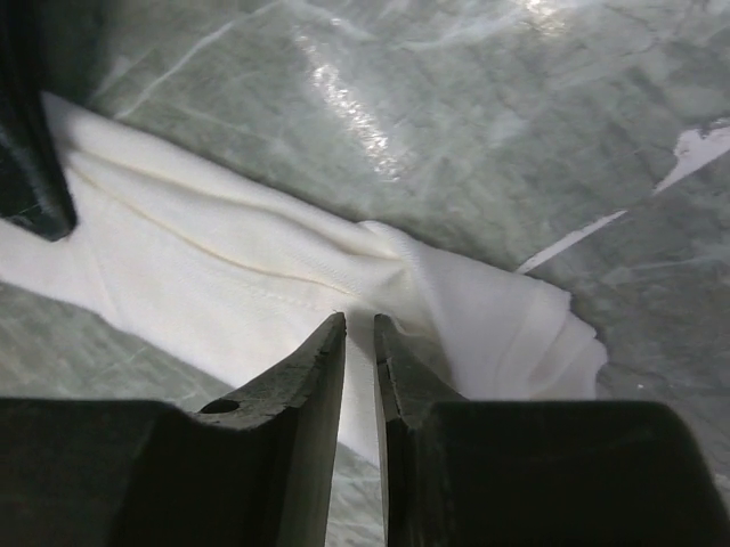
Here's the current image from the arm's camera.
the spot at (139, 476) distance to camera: 3.1 cm.
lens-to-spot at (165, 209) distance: 17.5 cm.
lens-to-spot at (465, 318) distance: 14.8 cm.
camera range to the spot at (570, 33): 11.2 cm.
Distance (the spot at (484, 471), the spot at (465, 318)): 11.9 cm.
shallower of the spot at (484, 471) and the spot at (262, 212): The spot at (484, 471).
